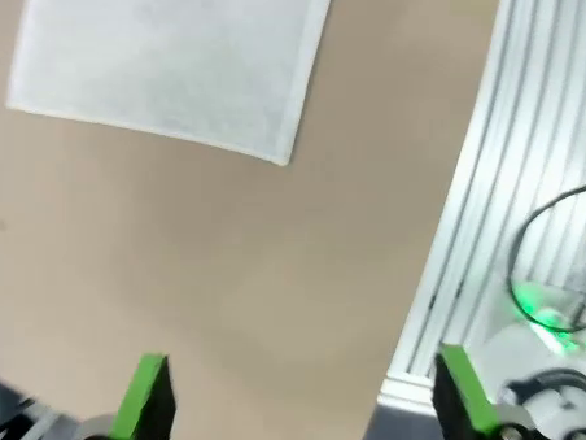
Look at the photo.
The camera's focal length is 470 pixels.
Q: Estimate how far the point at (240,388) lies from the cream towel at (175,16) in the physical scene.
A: Approximately 410mm.
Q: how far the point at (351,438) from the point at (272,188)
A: Approximately 306mm.
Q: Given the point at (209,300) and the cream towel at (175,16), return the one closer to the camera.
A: The cream towel at (175,16).
